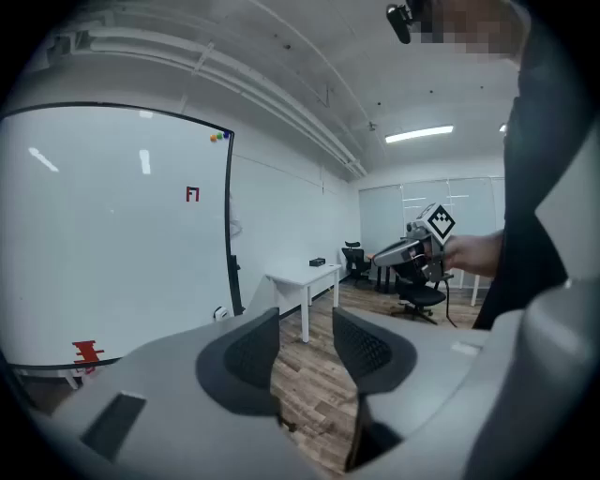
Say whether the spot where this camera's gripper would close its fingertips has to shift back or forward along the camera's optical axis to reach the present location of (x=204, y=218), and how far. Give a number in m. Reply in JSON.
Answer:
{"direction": "forward", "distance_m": 0.375}

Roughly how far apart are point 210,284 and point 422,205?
3.958m

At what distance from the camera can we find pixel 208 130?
45.6cm

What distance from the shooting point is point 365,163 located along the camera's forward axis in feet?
11.351

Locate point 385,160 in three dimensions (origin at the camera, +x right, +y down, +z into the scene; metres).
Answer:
(2.210, -2.062, 3.114)

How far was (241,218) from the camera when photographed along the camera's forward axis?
1526 millimetres

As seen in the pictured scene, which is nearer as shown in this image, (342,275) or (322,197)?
(322,197)

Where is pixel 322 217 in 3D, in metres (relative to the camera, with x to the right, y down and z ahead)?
(0.430, -0.426, 2.784)

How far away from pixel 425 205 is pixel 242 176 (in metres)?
3.723

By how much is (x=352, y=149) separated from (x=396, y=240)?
248.1cm

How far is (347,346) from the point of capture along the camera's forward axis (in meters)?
0.075

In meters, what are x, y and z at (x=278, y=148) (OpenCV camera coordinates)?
(-0.345, -1.392, 1.940)

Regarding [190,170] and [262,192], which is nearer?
[190,170]

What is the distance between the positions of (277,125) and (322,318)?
310.3 cm

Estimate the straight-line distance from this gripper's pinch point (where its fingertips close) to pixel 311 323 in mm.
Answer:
2058

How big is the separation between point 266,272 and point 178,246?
1.423 meters

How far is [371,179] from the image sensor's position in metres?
3.405

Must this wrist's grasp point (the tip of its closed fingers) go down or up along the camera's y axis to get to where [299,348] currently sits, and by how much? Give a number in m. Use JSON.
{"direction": "down", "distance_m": 1.156}

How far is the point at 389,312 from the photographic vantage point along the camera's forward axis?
1852mm

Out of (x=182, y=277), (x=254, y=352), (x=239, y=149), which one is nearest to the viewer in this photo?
(x=254, y=352)

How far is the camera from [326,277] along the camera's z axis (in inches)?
115.77

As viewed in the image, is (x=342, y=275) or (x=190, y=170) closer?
(x=190, y=170)

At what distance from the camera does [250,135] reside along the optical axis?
157.0 cm

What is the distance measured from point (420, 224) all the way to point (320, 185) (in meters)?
2.717

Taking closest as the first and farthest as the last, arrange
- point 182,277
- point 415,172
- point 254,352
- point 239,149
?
point 254,352 → point 182,277 → point 239,149 → point 415,172

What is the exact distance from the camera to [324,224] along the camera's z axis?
282.8cm

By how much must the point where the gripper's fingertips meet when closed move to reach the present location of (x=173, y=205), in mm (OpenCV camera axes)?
(-458, -172, 284)
